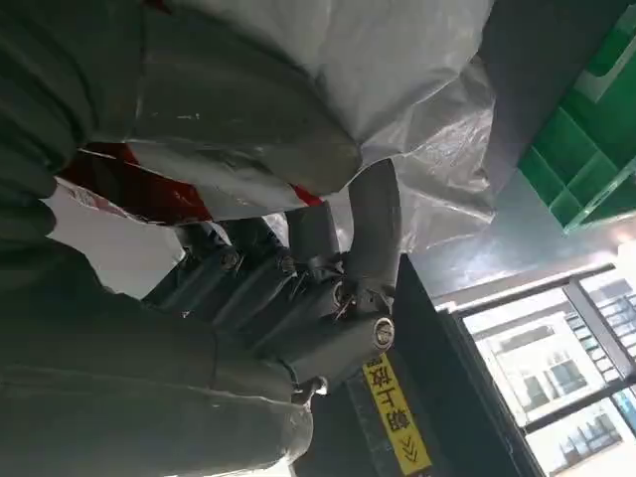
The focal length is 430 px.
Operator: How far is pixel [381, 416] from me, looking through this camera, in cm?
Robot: I'd estimate 29.7 cm.
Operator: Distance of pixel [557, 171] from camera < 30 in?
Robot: yep
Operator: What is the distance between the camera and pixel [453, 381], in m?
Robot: It's roughly 0.315 m from the lens.
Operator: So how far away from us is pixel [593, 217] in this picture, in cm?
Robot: 37.8 cm.
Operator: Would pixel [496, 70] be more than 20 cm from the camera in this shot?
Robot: yep
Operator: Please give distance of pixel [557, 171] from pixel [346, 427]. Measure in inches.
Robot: Somewhere around 11.5 in.
